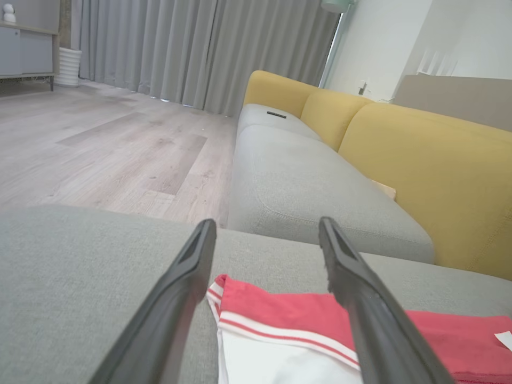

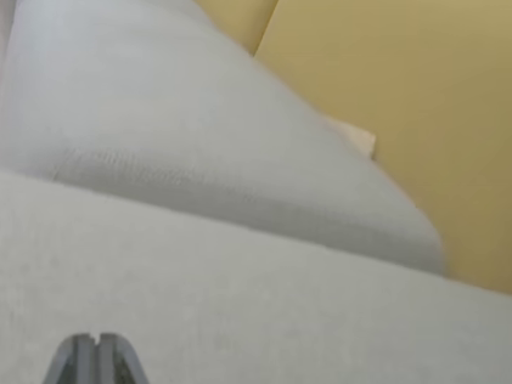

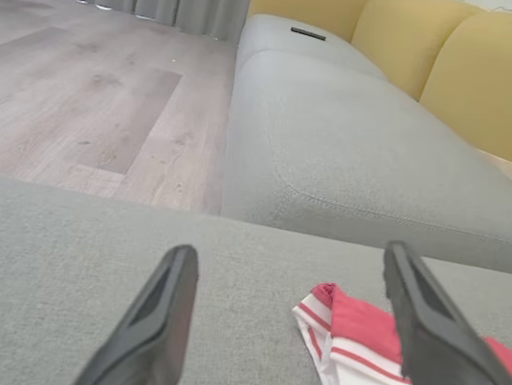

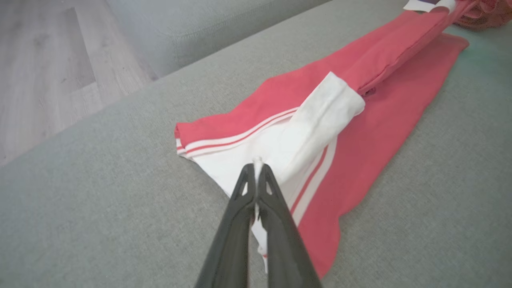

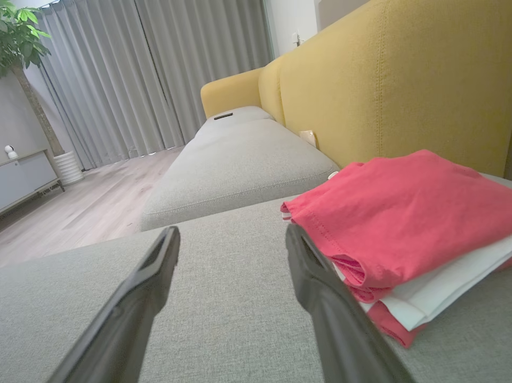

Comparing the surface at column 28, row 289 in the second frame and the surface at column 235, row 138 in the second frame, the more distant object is the surface at column 235, row 138 in the second frame.
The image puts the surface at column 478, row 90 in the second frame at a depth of 39.0 inches.
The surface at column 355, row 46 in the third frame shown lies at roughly 105.2 inches from the camera.
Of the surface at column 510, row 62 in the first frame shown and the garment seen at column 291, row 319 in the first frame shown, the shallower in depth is the garment seen at column 291, row 319 in the first frame shown.
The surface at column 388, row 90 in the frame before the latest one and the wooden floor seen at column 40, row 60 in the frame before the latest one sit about 68.5 inches from each other.
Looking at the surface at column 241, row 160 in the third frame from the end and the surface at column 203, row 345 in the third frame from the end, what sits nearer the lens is the surface at column 203, row 345 in the third frame from the end.
